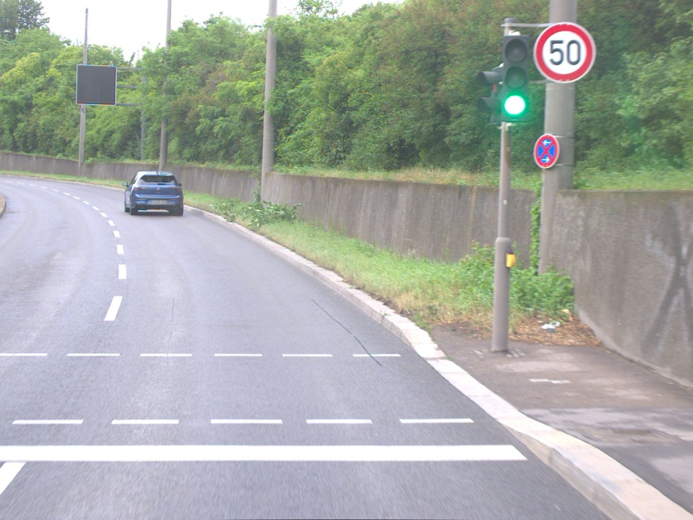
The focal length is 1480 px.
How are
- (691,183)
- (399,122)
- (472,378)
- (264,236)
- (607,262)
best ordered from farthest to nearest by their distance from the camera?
(264,236), (399,122), (607,262), (691,183), (472,378)

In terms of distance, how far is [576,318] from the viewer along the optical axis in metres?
16.4

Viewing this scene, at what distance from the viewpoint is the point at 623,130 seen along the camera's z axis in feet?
67.6

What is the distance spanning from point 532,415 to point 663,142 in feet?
24.7

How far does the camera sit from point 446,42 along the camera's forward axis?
26060mm

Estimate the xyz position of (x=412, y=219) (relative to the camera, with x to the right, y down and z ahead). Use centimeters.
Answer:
(121, -74, 2741)

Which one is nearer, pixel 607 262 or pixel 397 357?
pixel 397 357

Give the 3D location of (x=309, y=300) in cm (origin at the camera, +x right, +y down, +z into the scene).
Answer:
(-52, 56, 2079)

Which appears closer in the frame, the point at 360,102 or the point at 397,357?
the point at 397,357

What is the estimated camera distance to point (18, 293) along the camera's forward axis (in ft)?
69.5

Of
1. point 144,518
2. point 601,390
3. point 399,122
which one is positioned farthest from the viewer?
point 399,122

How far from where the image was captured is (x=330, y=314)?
19144 millimetres

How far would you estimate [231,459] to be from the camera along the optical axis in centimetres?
917

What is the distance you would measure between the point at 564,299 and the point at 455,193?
25.1 feet

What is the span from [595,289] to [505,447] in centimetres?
698

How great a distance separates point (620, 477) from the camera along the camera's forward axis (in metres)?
8.14

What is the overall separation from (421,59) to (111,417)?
57.7 feet

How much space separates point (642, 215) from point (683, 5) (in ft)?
14.7

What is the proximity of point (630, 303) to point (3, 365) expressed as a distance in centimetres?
620

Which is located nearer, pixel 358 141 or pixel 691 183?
pixel 691 183

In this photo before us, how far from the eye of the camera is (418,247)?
26.7 meters

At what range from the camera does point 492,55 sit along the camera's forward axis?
23901mm

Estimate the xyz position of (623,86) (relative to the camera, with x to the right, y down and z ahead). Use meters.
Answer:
(4.11, -2.56, 22.08)
